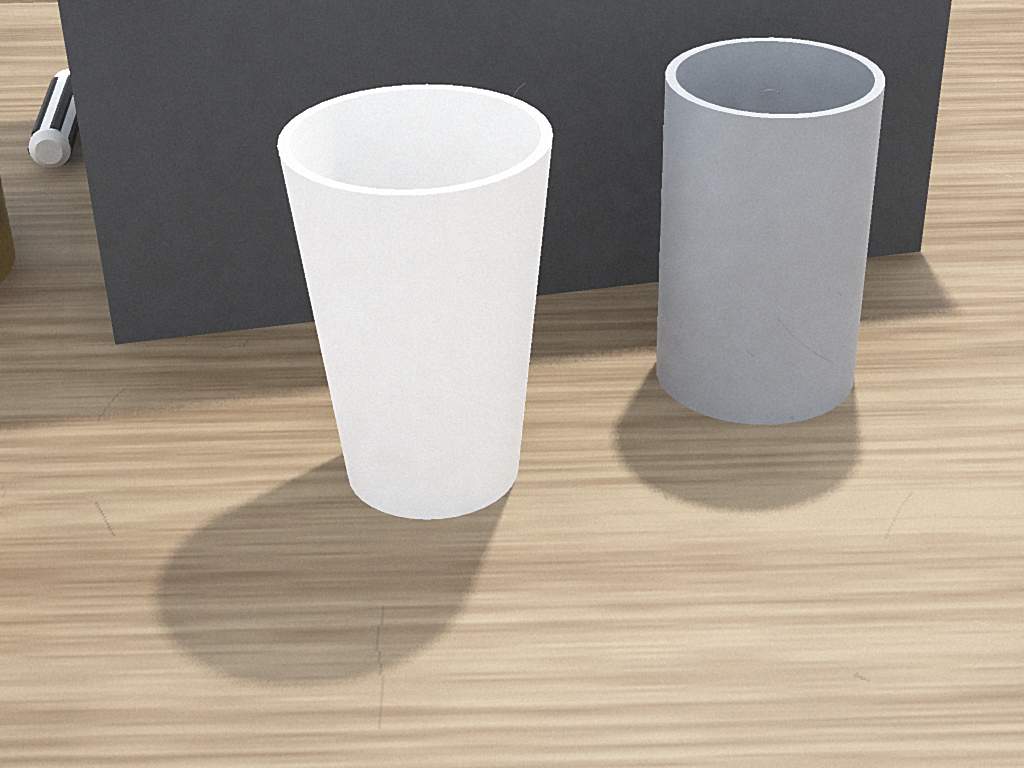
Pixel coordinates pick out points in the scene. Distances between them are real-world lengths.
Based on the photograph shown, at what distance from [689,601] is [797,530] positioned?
0.047 meters

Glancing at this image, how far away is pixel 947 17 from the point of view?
1.906 ft

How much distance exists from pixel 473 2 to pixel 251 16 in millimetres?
72

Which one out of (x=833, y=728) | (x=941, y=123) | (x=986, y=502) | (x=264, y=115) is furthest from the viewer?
(x=941, y=123)

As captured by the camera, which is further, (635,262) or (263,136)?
(635,262)

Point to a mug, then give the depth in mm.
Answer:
[765, 226], 494 mm

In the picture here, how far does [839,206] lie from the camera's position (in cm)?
49.5

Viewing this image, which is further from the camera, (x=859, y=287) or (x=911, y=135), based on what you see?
(x=911, y=135)

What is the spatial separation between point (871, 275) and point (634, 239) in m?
0.090

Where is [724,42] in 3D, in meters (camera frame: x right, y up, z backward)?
(0.068, 0.109, -0.528)

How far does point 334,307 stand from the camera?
45.5 centimetres

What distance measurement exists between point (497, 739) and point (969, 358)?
0.239 metres

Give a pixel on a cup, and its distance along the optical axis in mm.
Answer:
(422, 283), 439 mm

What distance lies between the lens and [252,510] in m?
0.496

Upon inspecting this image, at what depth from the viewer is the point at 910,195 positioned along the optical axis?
0.616 metres

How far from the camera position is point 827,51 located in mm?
522

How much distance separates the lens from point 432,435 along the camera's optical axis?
471 millimetres

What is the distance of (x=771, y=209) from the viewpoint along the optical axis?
0.490 m

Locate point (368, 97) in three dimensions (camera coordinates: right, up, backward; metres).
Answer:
(-0.042, 0.083, -0.481)
